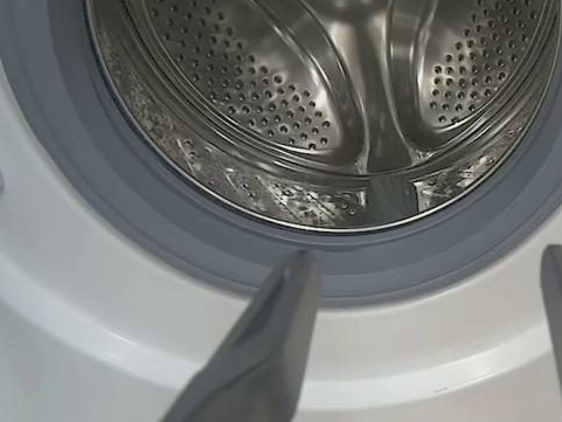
Which of pixel 177,322 or pixel 35,0 is the shorter distance from the camera?
Pixel 35,0, it seems.
quick q: pixel 388,367 farther from cam than pixel 63,122? Yes or no?
Yes
Estimate how far from the lens pixel 95,198 is. Answer in cm.
Looks like 40.1 cm.
